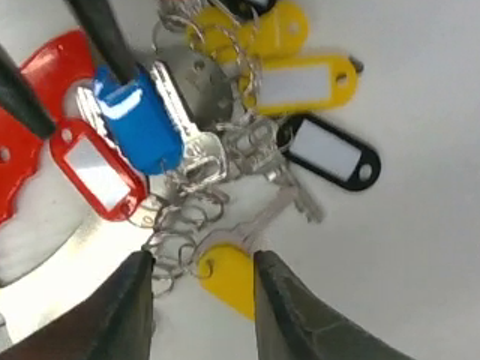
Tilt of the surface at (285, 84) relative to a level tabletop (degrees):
0 deg
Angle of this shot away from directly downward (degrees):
11 deg
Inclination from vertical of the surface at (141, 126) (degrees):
80 deg
